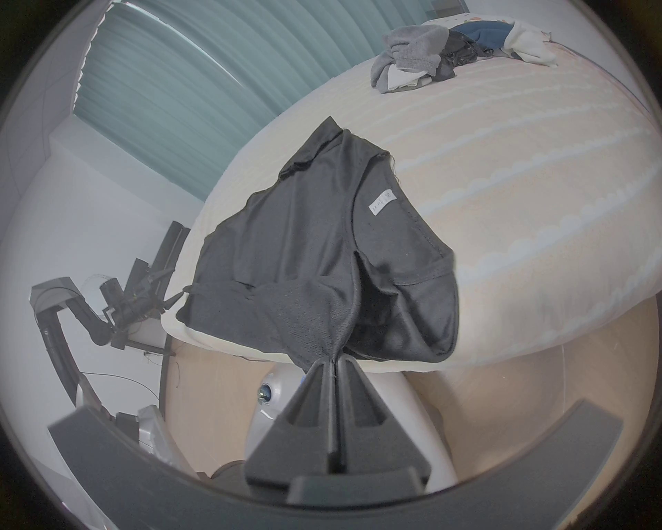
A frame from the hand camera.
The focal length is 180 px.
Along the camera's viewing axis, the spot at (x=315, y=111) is 538 millimeters out.
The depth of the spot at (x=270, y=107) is 1245 millimeters.
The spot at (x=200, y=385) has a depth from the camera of 1154 millimeters.
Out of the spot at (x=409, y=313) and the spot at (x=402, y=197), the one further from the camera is the spot at (x=402, y=197).
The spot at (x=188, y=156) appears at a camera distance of 1584 millimeters.
